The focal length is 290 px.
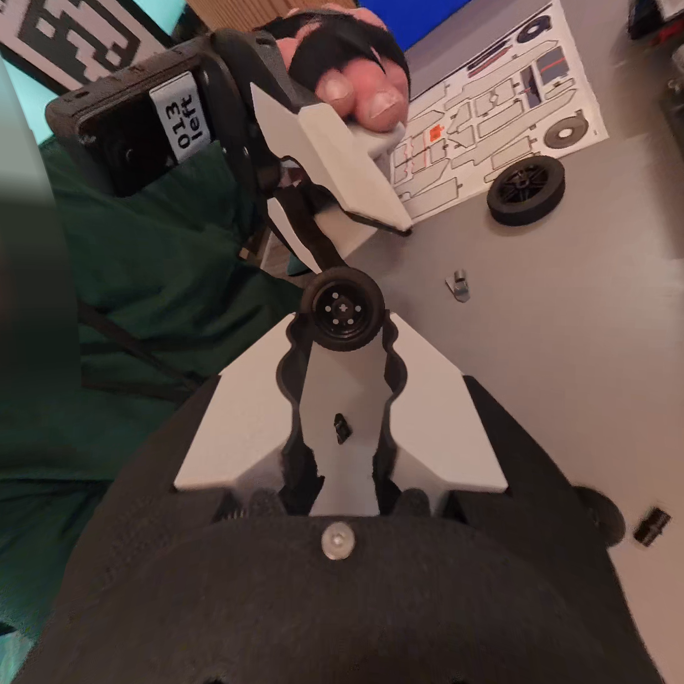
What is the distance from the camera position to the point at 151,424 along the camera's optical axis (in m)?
0.303

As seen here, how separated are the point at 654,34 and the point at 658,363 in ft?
0.689

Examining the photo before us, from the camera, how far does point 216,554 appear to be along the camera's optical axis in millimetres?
47

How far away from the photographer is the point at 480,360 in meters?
0.183

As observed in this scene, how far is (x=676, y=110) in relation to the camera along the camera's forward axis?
153mm

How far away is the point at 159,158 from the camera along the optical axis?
17.0 centimetres

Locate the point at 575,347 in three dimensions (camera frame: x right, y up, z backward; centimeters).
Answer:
(12.6, -0.3, -15.5)

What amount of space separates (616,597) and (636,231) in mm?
185

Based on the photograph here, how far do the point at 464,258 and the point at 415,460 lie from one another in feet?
0.607

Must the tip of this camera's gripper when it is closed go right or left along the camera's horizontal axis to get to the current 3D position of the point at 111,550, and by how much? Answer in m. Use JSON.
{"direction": "left", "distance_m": 0.042}

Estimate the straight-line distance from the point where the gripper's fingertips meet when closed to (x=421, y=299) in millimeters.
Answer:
95

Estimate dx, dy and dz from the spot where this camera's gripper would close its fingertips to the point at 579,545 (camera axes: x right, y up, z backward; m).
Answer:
(0.043, -0.052, 0.100)

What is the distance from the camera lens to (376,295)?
14.5 cm

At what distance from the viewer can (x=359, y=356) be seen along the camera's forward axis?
0.801 feet

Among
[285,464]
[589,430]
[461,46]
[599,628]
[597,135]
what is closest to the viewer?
[599,628]

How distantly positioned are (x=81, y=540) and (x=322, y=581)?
0.046m

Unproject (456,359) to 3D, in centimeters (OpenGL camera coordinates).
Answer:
(7.7, -1.2, -19.2)

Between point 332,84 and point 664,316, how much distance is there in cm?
19.0

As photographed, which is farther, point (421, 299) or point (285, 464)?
point (421, 299)

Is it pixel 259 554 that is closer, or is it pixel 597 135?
pixel 259 554

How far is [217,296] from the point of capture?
34.9 cm

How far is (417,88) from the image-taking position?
1.001 ft

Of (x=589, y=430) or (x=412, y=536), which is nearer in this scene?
(x=412, y=536)

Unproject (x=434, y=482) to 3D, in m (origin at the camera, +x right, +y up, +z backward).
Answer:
(0.021, -0.031, -0.064)

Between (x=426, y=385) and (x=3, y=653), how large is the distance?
412.2cm

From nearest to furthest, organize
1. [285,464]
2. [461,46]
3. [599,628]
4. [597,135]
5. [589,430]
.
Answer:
[599,628] < [285,464] < [589,430] < [597,135] < [461,46]

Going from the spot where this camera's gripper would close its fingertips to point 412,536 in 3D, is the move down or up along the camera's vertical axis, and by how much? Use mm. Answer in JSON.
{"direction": "down", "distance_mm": 49}
